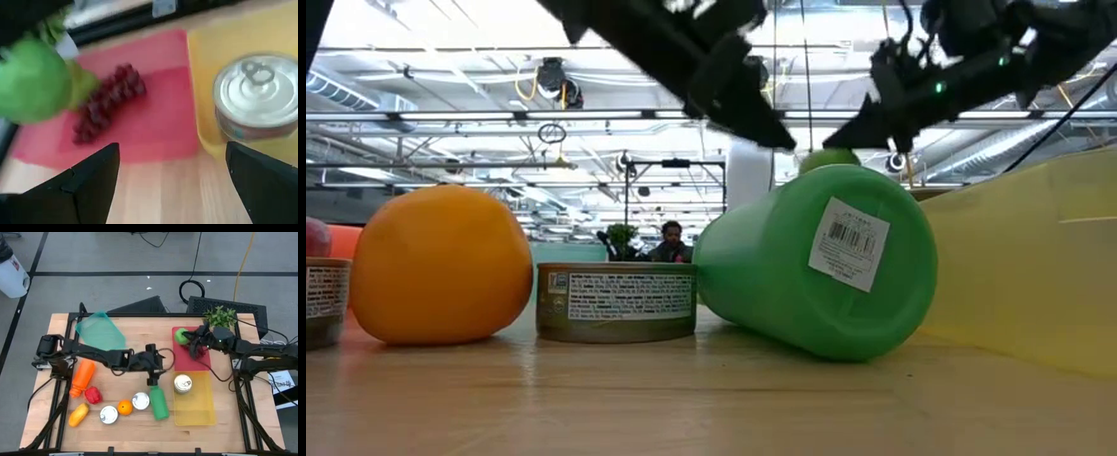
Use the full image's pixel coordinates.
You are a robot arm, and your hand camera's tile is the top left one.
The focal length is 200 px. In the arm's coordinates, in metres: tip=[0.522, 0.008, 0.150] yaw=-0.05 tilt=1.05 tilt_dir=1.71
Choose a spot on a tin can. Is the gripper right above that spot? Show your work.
Tin can: pixel (264, 94)
Where the gripper would land: (205, 211)
Gap right in the image ~ 0.076 m
Gap up in the image ~ 0.076 m
Image right, in the arm's axes = (cos(yaw), sin(yaw)) = (cos(-0.05), sin(-0.05)) = (0.999, -0.050)
Image up, in the arm's axes = (-sin(yaw), cos(yaw)) = (0.050, 0.999)
Move = gap right * image right + gap up * image up = 0.076 * (0.999, -0.050) + 0.076 * (0.050, 0.999) = (0.080, 0.072) m
Goal = tip + move = (0.522, 0.008) + (0.080, 0.072) = (0.602, 0.080) m
Distance to move = sqrt(0.080**2 + 0.072**2) = 0.108 m
Lined up (within 0.02 m)? 0.108 >= 0.02, so no
